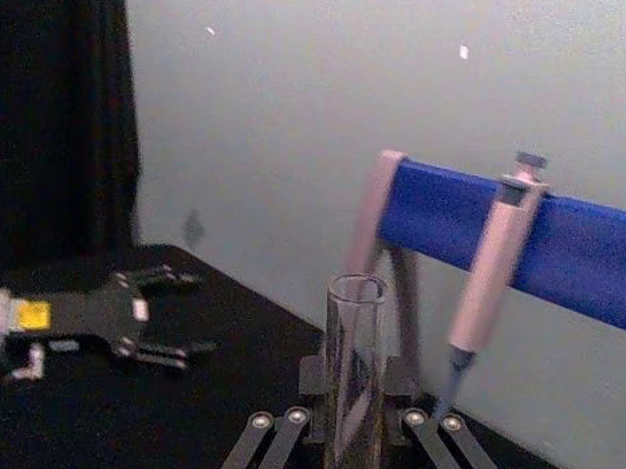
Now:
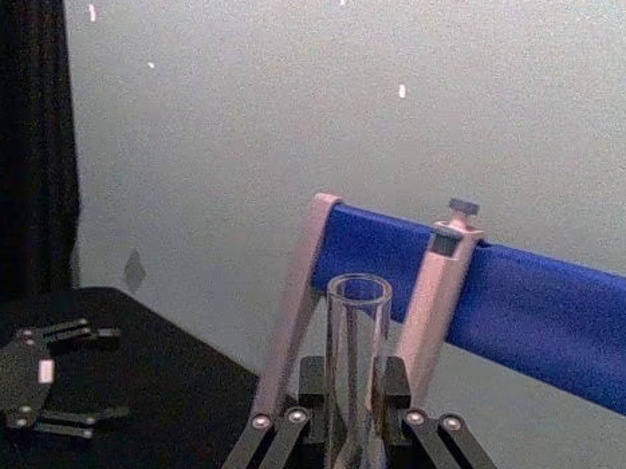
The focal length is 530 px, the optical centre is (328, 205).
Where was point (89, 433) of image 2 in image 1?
[182, 364]
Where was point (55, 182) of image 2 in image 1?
[119, 146]
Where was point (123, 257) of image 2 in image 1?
[183, 216]
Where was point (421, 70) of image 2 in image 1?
[483, 30]
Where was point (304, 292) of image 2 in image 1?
[370, 247]
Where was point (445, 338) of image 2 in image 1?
[511, 284]
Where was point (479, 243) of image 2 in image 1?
[544, 195]
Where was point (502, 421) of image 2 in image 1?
[556, 365]
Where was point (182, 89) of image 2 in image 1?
[242, 53]
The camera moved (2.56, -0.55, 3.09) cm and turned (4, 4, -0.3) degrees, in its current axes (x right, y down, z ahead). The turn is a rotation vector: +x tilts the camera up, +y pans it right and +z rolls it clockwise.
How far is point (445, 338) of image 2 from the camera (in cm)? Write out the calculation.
Same point in image 1: (511, 284)
Lens distortion: small
Without the rotation = (511, 284) rotated by (-4, -4, 0.3) degrees = (472, 321)
Parallax in x = 472 - 445 = 27 px
Pixels from centre = 472 - 328 = 144 px
Depth = (focal length * move right - pixels from centre * move ahead) / parallax = (530 * 2.56 - 144 * 3.09) / 27 = (1356.8 - 444.96) / 27 = 911.84 / 27 = 33.8 cm
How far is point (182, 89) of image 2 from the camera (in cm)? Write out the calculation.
Same point in image 1: (242, 53)
Lens distortion: small
Without the rotation = (242, 53) rotated by (-4, -4, 0.3) degrees = (206, 90)
Parallax in x = 206 - 182 = 24 px
Pixels from centre = 206 - 328 = -122 px
Depth = (focal length * move right - pixels from centre * move ahead) / parallax = (530 * 2.56 - (-122) * 3.09) / 24 = (1356.8 - (-376.98)) / 24 = 1733.78 / 24 = 72.2 cm
